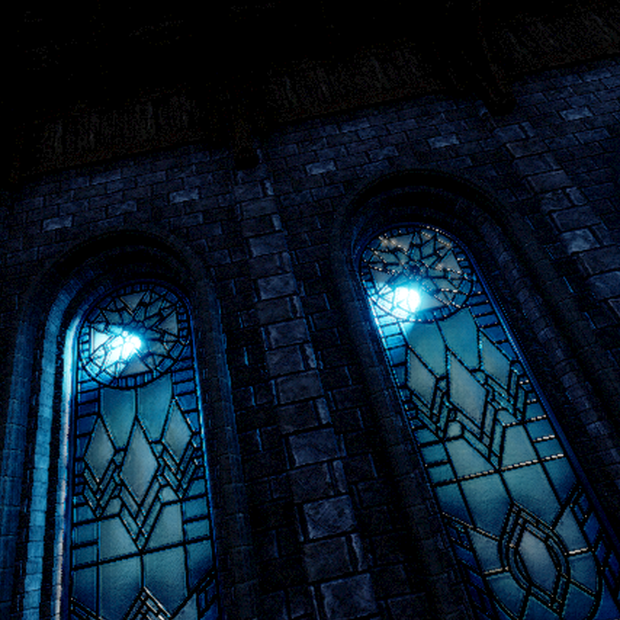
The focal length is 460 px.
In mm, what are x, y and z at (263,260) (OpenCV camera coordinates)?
(-471, -505, 4540)

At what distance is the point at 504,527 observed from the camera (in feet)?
13.2

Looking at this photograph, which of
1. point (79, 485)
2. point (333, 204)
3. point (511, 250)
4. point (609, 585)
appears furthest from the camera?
point (333, 204)

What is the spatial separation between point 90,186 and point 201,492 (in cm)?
351

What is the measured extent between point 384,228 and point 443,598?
335cm

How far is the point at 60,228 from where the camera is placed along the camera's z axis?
4.84 m

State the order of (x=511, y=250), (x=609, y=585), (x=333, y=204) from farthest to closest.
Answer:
1. (x=333, y=204)
2. (x=511, y=250)
3. (x=609, y=585)

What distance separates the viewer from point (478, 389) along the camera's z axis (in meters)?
4.46

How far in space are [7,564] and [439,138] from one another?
5556mm

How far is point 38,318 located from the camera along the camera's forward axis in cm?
430

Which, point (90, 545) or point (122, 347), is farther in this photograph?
point (122, 347)

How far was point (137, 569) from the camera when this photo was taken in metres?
3.91

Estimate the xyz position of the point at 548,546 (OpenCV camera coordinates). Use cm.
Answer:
(179, 176, 397)

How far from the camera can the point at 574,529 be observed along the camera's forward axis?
401cm

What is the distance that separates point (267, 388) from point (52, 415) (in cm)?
206

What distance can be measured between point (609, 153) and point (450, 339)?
8.95ft

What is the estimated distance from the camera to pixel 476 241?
4989 millimetres

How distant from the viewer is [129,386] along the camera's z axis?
4516 millimetres

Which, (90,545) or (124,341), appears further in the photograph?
(124,341)

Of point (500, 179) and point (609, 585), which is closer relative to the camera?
point (609, 585)

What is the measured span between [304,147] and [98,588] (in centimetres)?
460

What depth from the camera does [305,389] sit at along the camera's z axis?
401 cm

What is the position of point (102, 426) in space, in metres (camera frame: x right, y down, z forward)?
(-1.95, 1.06, 4.37)
